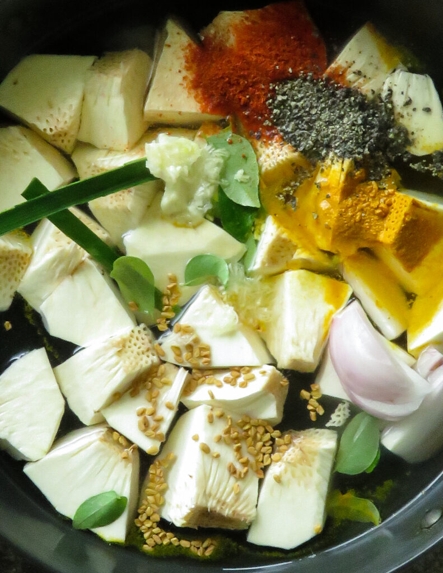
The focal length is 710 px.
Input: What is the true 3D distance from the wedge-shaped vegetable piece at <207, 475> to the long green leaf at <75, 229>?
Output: Straight line: 0.109 metres.
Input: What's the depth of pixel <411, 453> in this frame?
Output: It's about 0.291 metres away.
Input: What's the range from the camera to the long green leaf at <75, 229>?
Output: It's roughly 0.279 metres from the lens.
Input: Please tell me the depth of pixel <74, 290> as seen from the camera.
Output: Roughly 0.290 metres.
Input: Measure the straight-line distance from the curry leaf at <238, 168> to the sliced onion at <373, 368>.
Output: Close to 0.097 metres.
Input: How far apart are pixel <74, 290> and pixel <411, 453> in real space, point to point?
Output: I'd say 0.153 metres.
